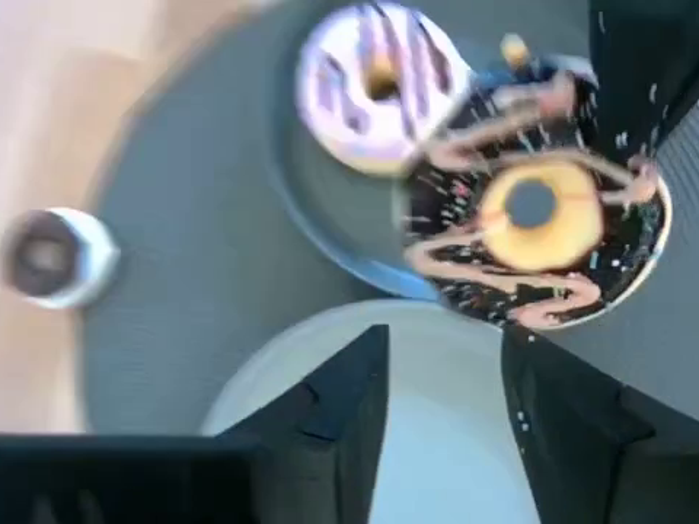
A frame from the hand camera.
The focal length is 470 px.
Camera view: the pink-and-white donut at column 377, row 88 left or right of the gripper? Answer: Left.
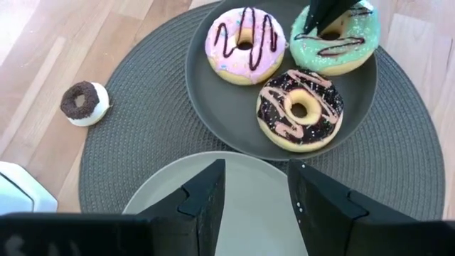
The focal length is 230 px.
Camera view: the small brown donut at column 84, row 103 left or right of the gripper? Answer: Left.
